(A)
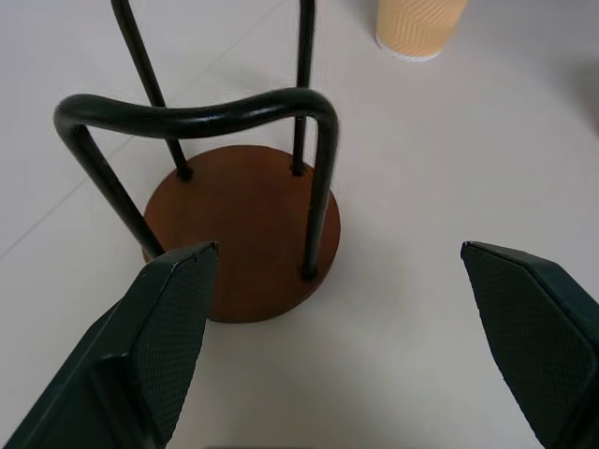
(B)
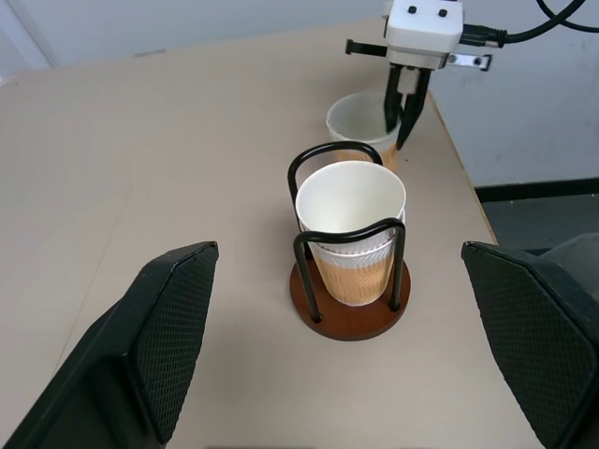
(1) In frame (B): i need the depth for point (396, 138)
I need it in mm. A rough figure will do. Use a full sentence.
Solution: The camera's distance to point (396, 138) comes out to 342 mm.
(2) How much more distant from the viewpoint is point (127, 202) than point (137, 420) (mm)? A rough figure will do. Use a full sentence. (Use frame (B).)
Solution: Depth-wise, point (127, 202) exceeds point (137, 420) by 371 mm.
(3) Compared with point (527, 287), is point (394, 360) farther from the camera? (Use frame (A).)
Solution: Yes.
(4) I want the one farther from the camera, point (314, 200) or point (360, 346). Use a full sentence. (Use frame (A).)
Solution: Looking at point (314, 200) and point (360, 346), the one further back is point (360, 346).
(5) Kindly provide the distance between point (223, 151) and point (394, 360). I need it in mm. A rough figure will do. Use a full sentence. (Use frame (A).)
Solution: The estimated distance from point (394, 360) to point (223, 151) is 147 mm.
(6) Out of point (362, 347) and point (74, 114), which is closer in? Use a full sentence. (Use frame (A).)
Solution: Measured from the camera, the closer of point (362, 347) and point (74, 114) is point (74, 114).
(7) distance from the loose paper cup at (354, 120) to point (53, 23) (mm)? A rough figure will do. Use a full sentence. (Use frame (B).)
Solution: The distance of the loose paper cup at (354, 120) from point (53, 23) is about 739 mm.
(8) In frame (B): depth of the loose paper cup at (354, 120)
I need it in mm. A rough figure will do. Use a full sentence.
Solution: As far as I can tell, the loose paper cup at (354, 120) is 361 mm from the camera.
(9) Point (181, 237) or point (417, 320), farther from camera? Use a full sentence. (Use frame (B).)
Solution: Of the pair point (181, 237) and point (417, 320), the one farther out is point (181, 237).
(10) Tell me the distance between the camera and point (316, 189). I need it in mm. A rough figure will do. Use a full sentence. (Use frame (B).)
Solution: Along the camera's viewing axis, point (316, 189) is 267 mm out.
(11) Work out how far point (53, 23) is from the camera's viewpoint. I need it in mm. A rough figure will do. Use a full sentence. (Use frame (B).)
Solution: The camera sees point (53, 23) at a depth of 740 mm.
